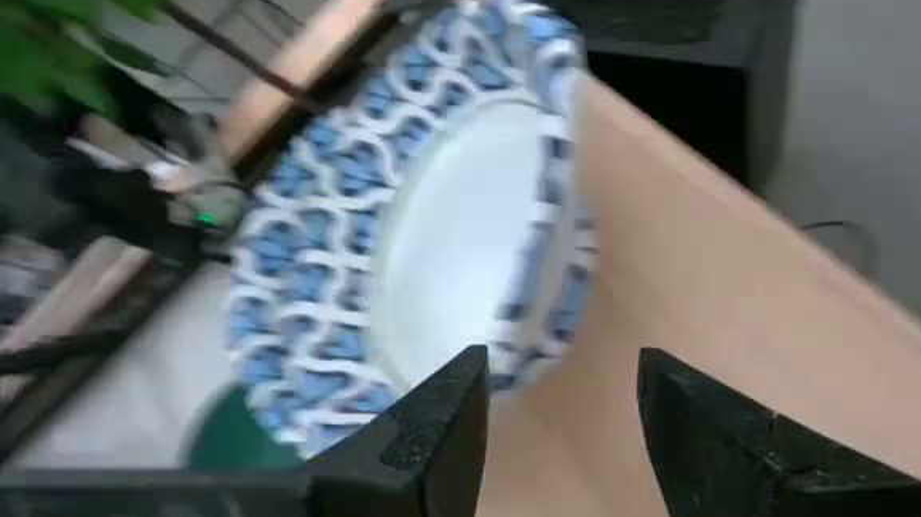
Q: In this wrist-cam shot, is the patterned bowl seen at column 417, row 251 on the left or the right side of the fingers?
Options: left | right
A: left
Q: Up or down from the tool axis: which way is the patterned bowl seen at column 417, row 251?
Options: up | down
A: down
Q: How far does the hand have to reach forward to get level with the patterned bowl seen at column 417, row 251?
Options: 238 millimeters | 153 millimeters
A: 153 millimeters
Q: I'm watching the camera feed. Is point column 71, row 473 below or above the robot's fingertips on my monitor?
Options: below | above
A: below
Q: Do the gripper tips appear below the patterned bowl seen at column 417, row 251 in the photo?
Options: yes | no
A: yes
